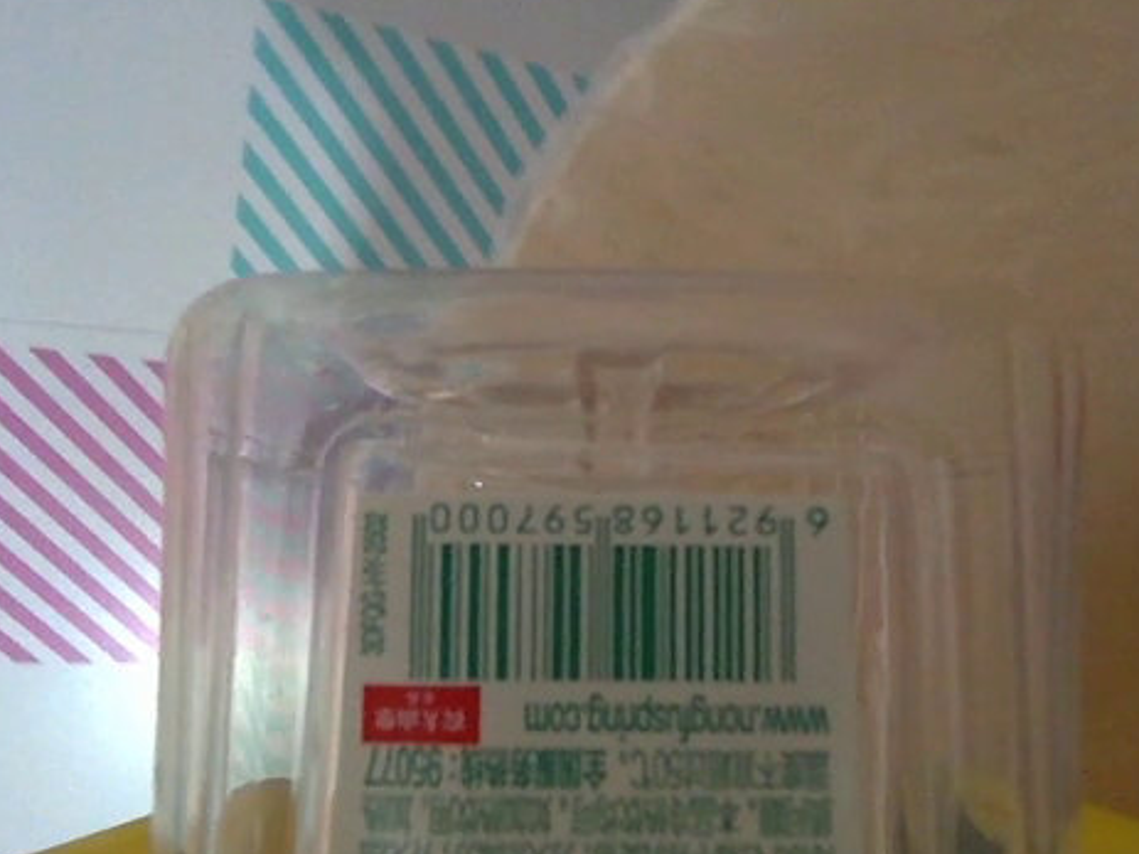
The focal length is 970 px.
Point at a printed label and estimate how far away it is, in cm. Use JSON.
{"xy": [596, 830], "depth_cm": 5.9}
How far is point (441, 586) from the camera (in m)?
0.062
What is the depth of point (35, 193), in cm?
21.7
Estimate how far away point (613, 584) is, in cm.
6.2
